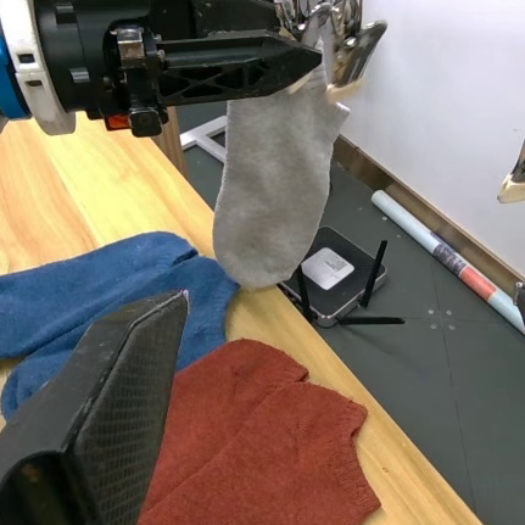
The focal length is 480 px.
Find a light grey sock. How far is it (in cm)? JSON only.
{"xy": [281, 134], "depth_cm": 28.4}
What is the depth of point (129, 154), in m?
0.522
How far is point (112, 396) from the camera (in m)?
0.066
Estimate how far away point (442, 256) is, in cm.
127.1
